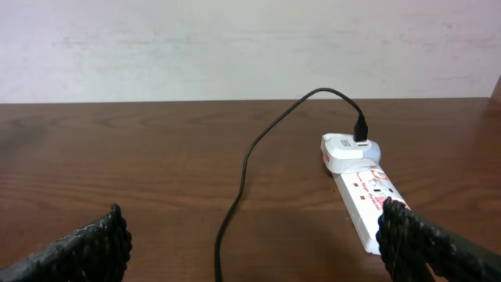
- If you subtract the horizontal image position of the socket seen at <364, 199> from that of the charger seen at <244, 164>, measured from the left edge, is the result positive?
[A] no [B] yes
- [A] no
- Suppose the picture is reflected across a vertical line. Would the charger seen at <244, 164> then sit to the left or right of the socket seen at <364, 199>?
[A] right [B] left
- [A] right
